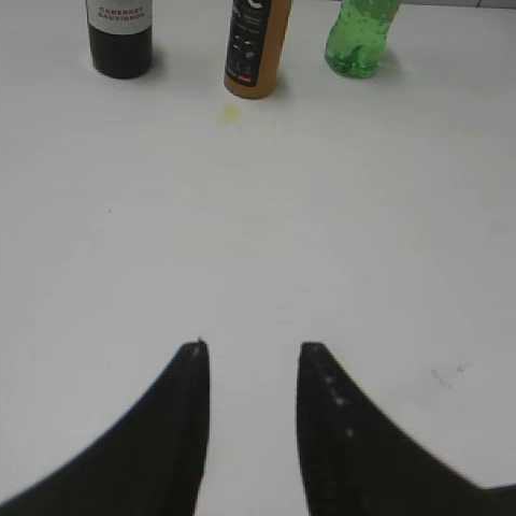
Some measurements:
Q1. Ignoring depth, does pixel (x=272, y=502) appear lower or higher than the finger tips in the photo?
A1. Lower.

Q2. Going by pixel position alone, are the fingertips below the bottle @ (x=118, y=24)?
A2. Yes.

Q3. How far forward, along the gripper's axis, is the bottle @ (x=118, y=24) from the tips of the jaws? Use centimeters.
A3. About 41.1 centimetres.

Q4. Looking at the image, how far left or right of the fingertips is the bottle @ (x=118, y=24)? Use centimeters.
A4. Left 11.8 centimetres.

